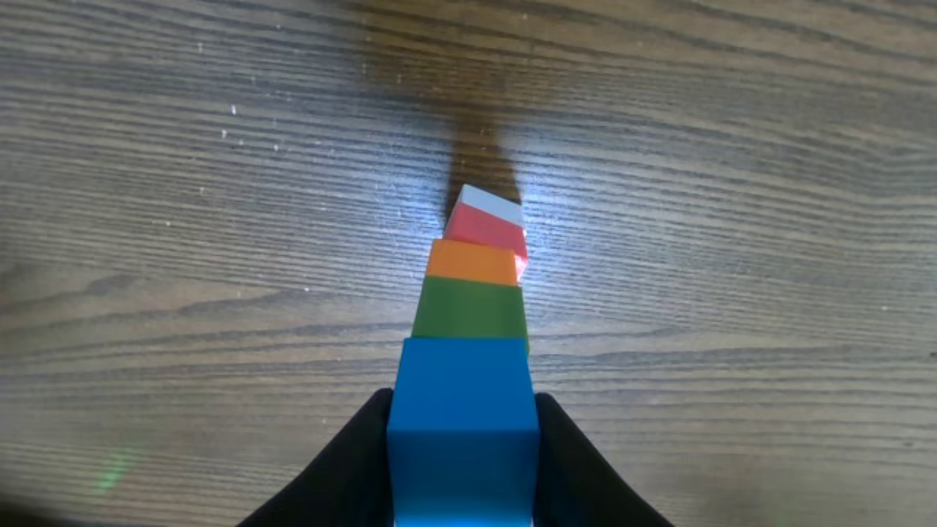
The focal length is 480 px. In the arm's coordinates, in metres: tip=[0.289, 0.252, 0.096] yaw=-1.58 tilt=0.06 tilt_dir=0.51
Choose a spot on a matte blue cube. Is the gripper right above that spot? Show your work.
Matte blue cube: at (461, 417)
Where the gripper would land: (467, 415)
Error right in the picture ≈ -0.001 m
Error up in the picture ≈ 0.012 m
Picture right, in the arm's axes = (cos(yaw), sin(yaw)) = (cos(-1.58), sin(-1.58)) = (-0.009, -1.000)
Picture up, in the arm's axes = (-sin(yaw), cos(yaw)) = (1.000, -0.009)
Move = error right * picture right + error up * picture up = -0.001 * (-0.009, -1.000) + 0.012 * (1.000, -0.009) = (0.012, 0.001) m
New position = tip + move = (0.289, 0.252) + (0.012, 0.001) = (0.301, 0.253) m
Length of the move = sqrt(0.012^2 + 0.001^2) = 0.012 m
Lined up (within 0.02 m)? 0.012 < 0.02, so yes
